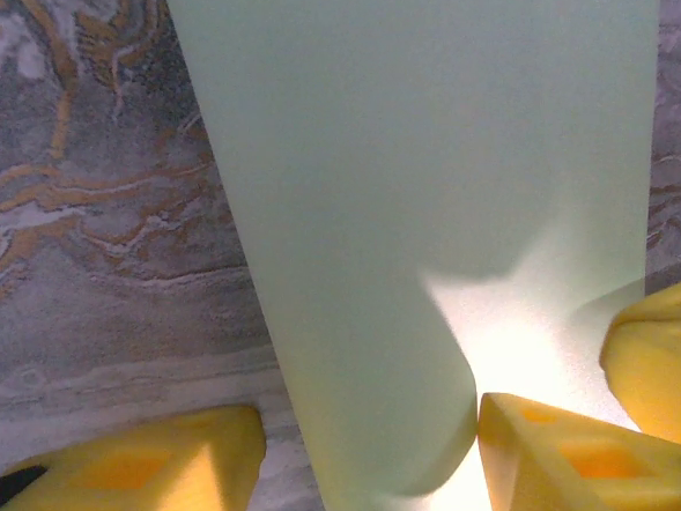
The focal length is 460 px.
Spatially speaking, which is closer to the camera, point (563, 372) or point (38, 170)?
point (38, 170)

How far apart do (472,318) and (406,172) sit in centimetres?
3.6

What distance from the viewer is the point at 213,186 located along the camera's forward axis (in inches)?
2.91

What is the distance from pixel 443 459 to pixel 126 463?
0.069m

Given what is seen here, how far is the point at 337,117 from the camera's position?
75mm

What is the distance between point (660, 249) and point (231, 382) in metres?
0.105

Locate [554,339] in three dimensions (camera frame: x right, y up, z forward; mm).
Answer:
(51, -20, 105)

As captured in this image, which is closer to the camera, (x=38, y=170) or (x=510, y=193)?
(x=38, y=170)

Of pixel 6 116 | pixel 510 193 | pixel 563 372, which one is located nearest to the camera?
pixel 6 116

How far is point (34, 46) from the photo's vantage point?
61mm

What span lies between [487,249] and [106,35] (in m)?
0.075

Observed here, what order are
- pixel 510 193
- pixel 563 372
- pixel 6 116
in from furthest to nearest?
pixel 563 372 → pixel 510 193 → pixel 6 116

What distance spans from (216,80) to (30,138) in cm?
2.7

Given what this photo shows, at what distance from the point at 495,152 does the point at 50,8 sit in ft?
0.241

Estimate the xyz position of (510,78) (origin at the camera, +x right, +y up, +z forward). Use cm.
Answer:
(3.1, 3.2, 8.1)

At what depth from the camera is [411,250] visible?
87mm

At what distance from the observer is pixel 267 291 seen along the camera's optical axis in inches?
3.25

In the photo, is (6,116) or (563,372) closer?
(6,116)

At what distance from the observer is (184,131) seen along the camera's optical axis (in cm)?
7.0

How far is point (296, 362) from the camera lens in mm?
89

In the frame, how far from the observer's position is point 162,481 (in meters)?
0.062

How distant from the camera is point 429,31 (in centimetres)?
7.4

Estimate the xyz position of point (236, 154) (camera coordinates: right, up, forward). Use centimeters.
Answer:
(-1.7, 1.6, 7.3)
